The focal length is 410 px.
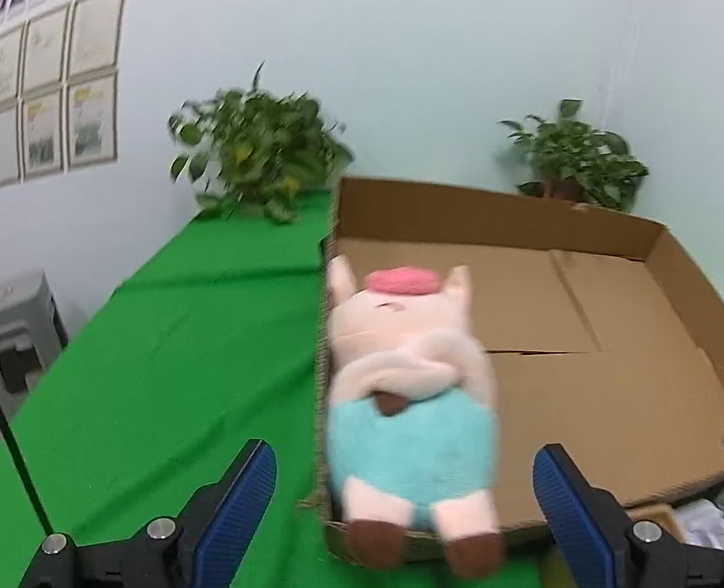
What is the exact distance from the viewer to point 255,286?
57.4 cm

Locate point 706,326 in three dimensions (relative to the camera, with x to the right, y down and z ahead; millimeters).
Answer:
(423, 28, 367)

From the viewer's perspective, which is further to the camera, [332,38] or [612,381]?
[332,38]

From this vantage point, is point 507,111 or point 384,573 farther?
point 507,111

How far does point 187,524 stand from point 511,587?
0.758ft

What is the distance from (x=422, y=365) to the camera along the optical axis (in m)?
0.212

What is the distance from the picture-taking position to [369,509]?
0.546 ft

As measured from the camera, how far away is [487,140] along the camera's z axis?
122.8 cm

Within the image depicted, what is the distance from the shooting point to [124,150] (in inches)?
46.25

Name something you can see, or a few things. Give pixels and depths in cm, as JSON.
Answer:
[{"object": "green-covered table", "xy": [169, 354], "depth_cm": 41.2}, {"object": "plush pig", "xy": [411, 407], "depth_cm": 20.6}, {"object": "shallow cardboard box", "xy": [613, 354], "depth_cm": 36.0}]

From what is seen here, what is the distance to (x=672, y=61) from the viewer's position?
73.9cm

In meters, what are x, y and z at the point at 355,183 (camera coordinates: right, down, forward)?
(-0.009, -0.122, 0.436)

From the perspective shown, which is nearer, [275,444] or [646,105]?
[275,444]

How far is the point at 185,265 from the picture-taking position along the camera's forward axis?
0.639 metres

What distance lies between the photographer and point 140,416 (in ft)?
1.059

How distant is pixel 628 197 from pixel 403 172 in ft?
2.360

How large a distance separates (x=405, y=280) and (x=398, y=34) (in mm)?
1130

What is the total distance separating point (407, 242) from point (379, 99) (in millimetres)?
876
